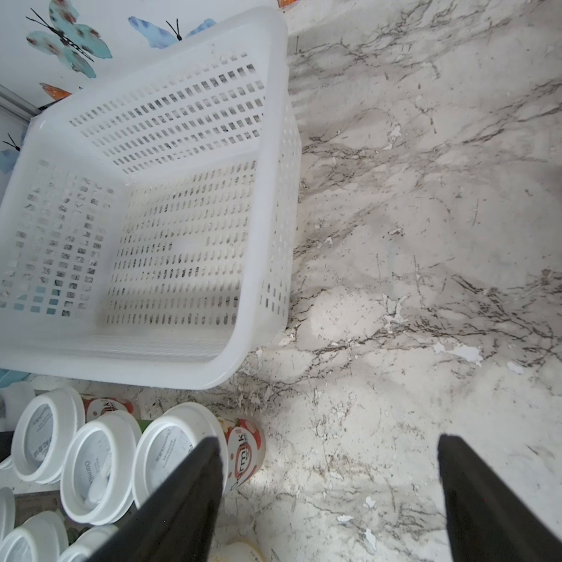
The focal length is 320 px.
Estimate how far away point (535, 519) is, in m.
0.067
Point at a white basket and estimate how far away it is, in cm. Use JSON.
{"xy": [134, 279], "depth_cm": 37.7}
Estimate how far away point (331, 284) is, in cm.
27.6
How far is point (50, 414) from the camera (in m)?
0.269
